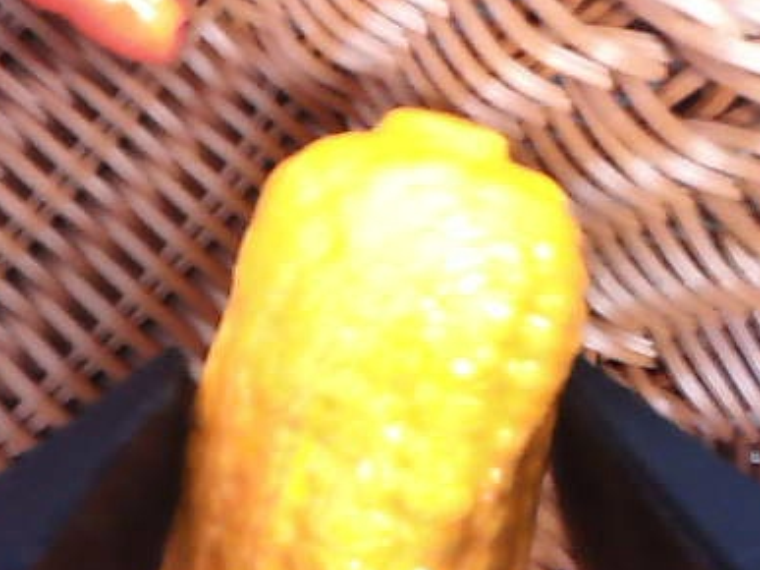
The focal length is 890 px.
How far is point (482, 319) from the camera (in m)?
0.097
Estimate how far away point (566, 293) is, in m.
0.103
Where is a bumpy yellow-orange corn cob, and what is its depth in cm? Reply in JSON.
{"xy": [381, 370], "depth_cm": 9.6}
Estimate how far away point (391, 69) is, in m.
0.132
